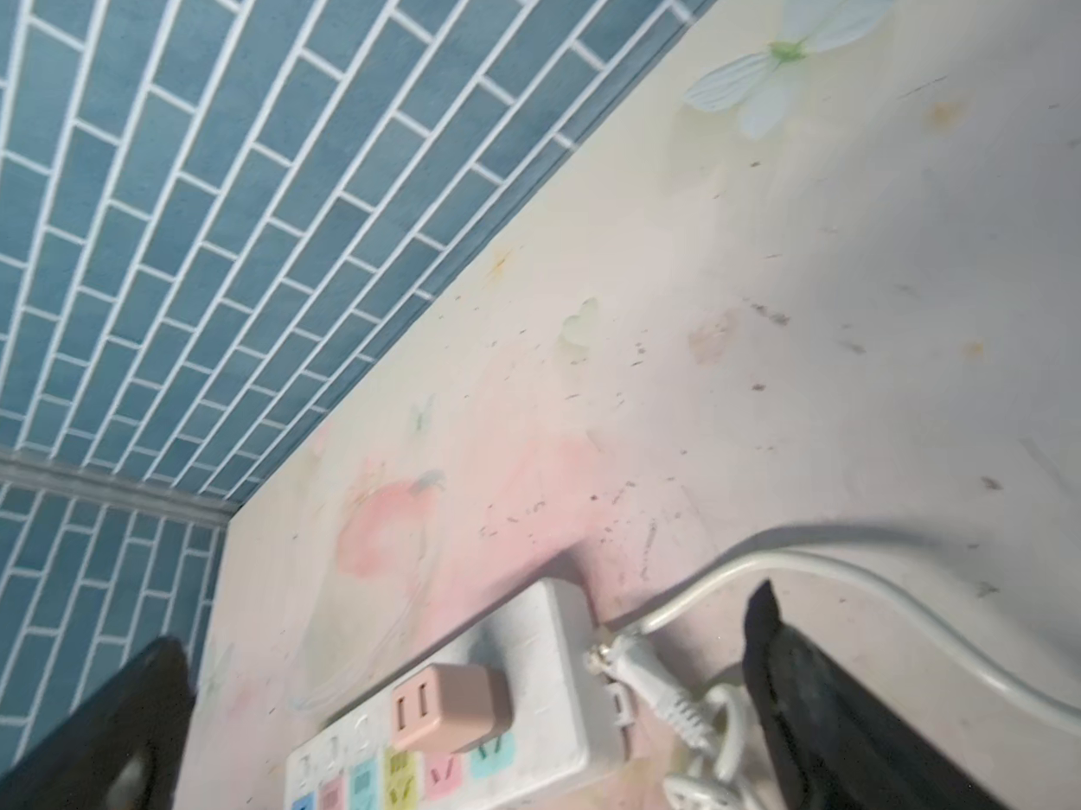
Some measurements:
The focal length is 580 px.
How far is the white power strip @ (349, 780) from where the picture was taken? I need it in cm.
I'd say 38.5cm.

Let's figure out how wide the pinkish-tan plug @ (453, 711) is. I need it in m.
My estimate is 0.041m.

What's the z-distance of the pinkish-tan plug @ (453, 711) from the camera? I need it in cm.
About 27.6cm from the camera.

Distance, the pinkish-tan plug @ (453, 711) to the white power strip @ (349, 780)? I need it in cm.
I'd say 17.0cm.

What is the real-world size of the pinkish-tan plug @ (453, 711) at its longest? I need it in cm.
5.8cm or so.

